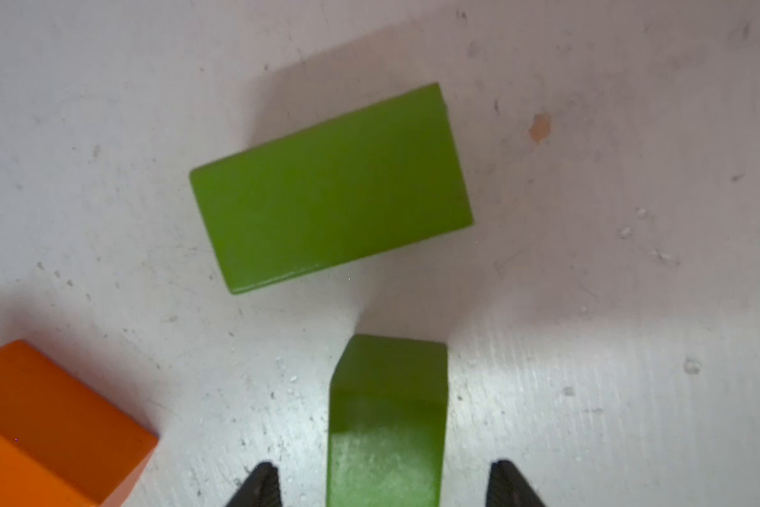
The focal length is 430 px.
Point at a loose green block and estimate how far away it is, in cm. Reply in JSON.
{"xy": [385, 475], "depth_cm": 11.0}
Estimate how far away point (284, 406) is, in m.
0.14
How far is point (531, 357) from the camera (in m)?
0.13
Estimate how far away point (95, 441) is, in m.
0.14
